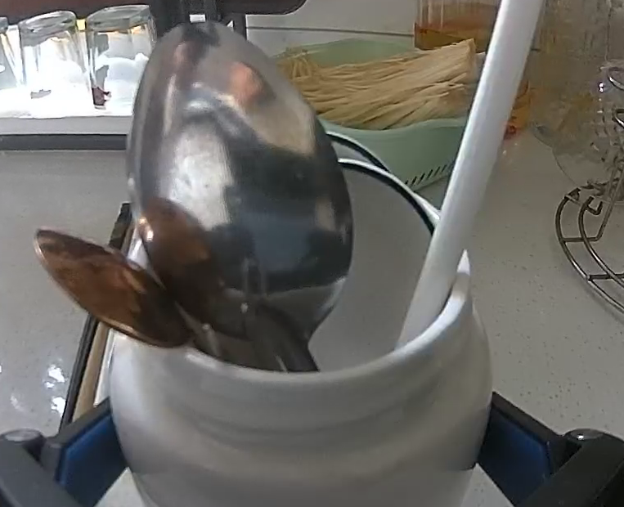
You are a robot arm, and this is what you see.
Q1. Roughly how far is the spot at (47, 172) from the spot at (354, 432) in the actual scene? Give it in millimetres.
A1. That's roughly 378 mm.

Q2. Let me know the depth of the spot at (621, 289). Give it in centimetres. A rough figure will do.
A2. Somewhere near 29 cm.

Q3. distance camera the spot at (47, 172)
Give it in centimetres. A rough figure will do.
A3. Close to 40 cm.

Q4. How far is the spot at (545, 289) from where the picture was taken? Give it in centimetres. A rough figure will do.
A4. The depth is 30 cm.

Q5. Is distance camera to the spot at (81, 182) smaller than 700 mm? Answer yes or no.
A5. Yes.

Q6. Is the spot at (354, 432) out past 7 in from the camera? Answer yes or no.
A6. No.

